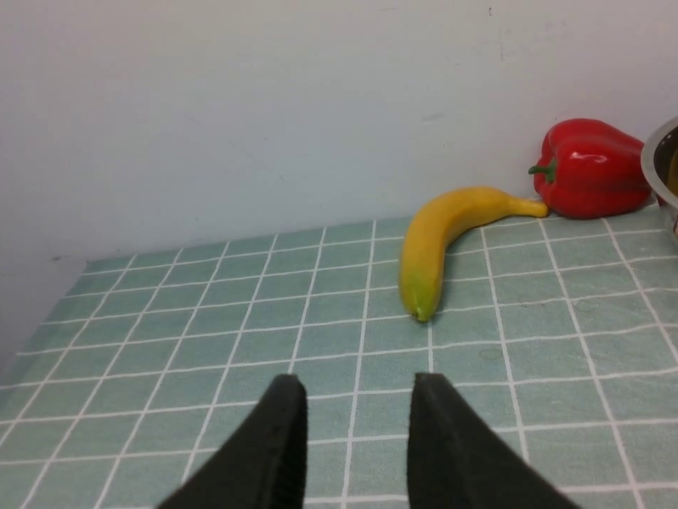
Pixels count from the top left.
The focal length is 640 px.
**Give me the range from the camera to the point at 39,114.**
About 0.555 m

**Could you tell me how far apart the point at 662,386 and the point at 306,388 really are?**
About 0.207 m

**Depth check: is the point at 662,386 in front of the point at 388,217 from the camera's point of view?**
Yes

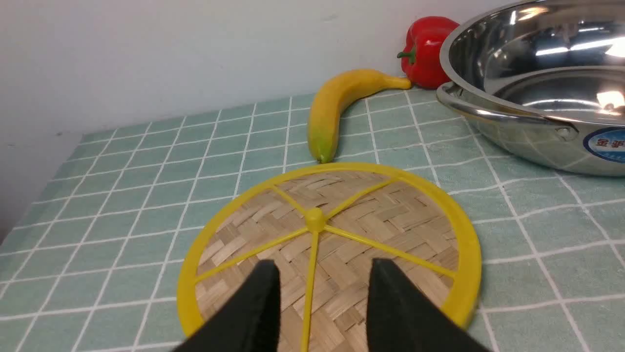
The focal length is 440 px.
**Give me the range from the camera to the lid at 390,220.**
About 0.316 m

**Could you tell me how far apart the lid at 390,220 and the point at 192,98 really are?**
About 0.357 m

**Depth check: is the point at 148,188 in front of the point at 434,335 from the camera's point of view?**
No

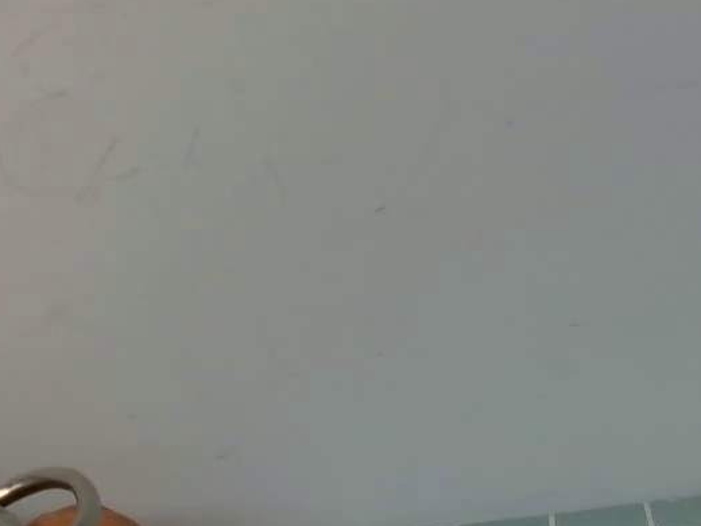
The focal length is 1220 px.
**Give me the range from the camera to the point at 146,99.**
About 0.550 m

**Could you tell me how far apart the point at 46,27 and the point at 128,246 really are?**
About 0.099 m

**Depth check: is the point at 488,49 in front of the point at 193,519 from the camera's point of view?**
Yes

